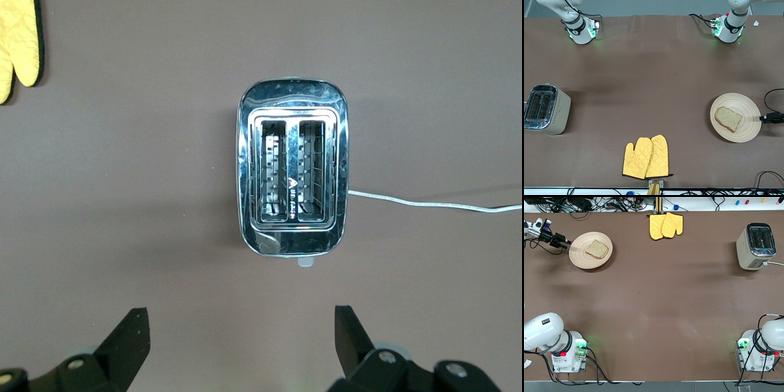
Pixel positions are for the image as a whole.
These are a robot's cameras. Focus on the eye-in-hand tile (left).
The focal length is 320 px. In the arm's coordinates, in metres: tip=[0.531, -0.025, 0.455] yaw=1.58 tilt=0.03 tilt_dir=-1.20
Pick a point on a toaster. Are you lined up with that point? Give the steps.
Toaster: pixel (292, 175)
Where the gripper would land: (258, 215)
Gap right in the image ≈ 0.049 m
Gap up in the image ≈ 0.054 m
Image right, in the arm's axes = (cos(yaw), sin(yaw)) = (cos(1.58), sin(1.58)) = (-0.009, 1.000)
Image up, in the arm's axes = (-sin(yaw), cos(yaw)) = (-1.000, -0.009)
Move = gap right × image right + gap up × image up = 0.049 × (-0.009, 1.000) + 0.054 × (-1.000, -0.009) = (-0.054, 0.049) m
New position = tip + move = (0.531, -0.025) + (-0.054, 0.049) = (0.477, 0.024) m
Distance to move = √((-0.054)² + 0.049²) = 0.073 m
Lined up (within 0.02 m)? 0.073 ≥ 0.02, so no
